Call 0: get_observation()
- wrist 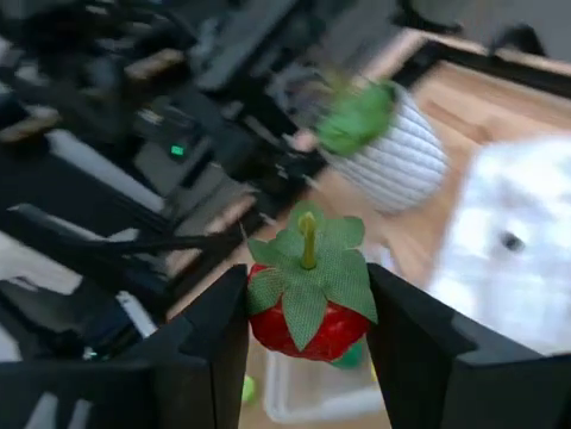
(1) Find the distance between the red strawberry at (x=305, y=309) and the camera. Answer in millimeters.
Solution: About 88 millimeters
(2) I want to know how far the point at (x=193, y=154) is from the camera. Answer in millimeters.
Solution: About 1128 millimeters
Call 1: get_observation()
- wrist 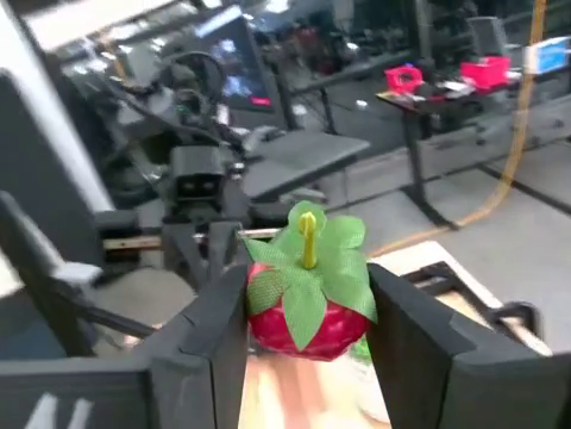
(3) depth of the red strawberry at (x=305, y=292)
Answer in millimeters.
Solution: About 92 millimeters
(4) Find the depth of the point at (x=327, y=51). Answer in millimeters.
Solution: About 3974 millimeters
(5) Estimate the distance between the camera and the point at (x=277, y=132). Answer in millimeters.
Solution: About 1731 millimeters
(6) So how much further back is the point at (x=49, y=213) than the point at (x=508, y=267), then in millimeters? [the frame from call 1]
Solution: About 836 millimeters
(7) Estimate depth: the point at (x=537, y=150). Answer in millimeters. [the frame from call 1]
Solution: About 3351 millimeters
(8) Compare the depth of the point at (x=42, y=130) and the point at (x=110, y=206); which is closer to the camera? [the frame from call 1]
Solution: The point at (x=42, y=130)
